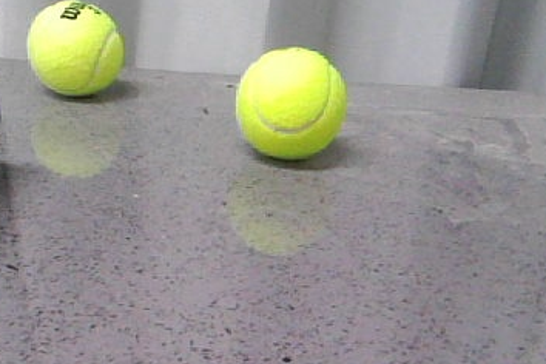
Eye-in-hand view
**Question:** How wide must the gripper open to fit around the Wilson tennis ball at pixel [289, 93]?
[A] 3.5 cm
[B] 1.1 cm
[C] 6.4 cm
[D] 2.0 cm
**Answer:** [C] 6.4 cm

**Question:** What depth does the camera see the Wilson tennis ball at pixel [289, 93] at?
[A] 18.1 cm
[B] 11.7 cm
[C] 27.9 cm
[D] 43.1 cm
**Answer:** [D] 43.1 cm

